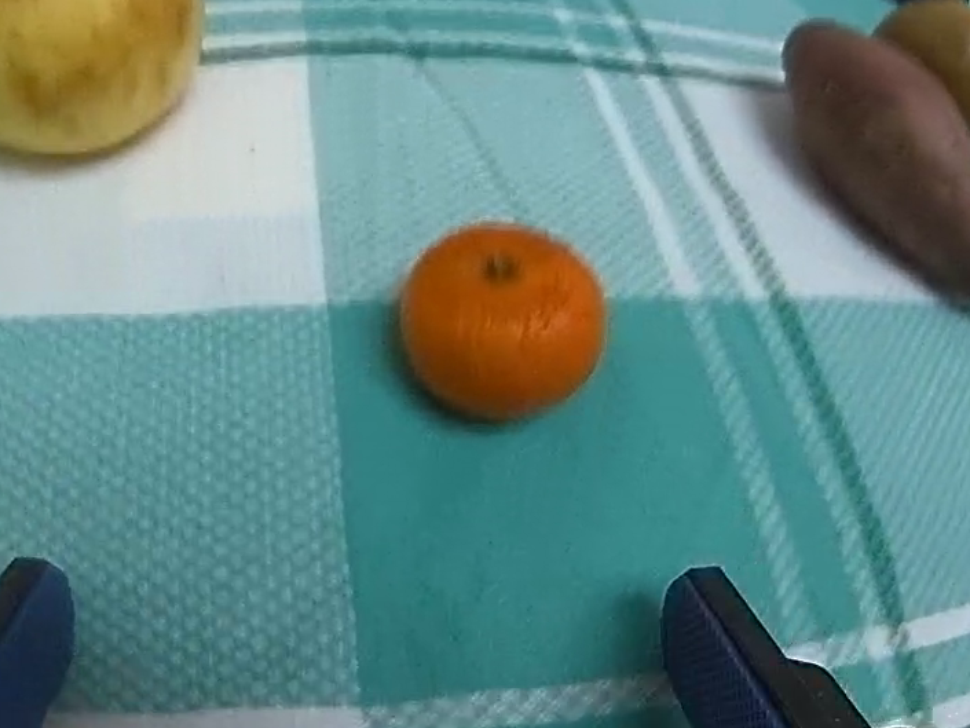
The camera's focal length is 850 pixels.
Input: Horizontally in the camera view, the space between the yellow apple and the sweet potato lies on which side of the sweet potato, left or right?
Output: left
Input: Which side of the sweet potato would you tap to send it toward the middle of the picture, left or right?
Output: right
Input: Taking the top-left corner as the origin, which would have the maximum y pixel coordinate, the small orange near 502,319 or the yellow apple?
Output: the small orange
Input: To drag a cursor across this photo from the yellow apple to the small orange near 502,319, which way would you move the mouse, right or left?
Output: right
Input: Which half of a non-mirrored copy of this photo contains the brownish-green fruit near 958,66, left or right?
Output: right
